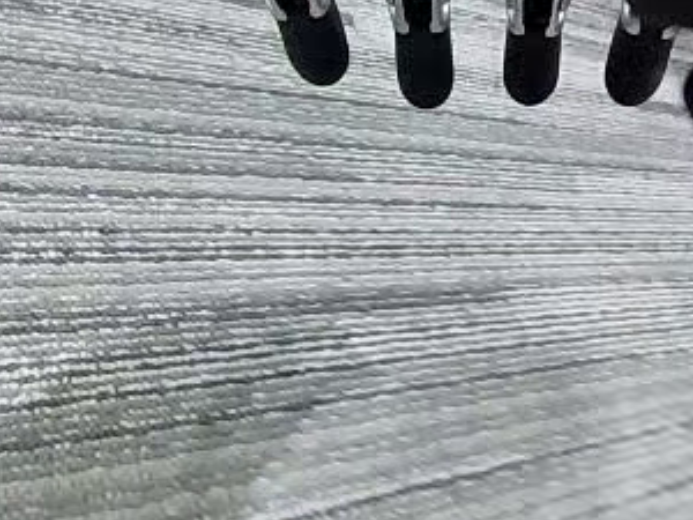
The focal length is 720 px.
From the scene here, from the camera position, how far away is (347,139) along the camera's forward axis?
39.7 cm

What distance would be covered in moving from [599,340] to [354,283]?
14.7cm

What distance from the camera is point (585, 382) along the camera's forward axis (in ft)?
1.21

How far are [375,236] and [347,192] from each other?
1.11 inches

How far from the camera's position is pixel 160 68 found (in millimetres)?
372

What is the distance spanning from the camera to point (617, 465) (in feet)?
1.14

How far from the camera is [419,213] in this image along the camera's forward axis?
38.8cm

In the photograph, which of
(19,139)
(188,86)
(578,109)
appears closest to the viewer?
(19,139)

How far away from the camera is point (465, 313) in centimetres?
36.5

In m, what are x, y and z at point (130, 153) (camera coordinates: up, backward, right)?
(0.048, -0.341, -0.094)

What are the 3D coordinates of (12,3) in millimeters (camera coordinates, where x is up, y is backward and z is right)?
(117, -357, -149)

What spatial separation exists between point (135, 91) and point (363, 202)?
119 millimetres

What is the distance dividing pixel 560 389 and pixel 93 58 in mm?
276

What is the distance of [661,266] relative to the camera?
443 millimetres

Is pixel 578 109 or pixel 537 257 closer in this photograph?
pixel 537 257

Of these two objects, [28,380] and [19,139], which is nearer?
[28,380]

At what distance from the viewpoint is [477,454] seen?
0.33 meters

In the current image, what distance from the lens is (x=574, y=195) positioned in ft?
1.46

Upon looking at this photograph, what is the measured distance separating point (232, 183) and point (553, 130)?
230 millimetres

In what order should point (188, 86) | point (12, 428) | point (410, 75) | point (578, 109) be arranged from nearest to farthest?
point (410, 75), point (12, 428), point (188, 86), point (578, 109)

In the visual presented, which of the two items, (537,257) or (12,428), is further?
(537,257)

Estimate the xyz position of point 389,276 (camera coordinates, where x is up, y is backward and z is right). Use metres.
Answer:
(-0.008, -0.359, 0.022)
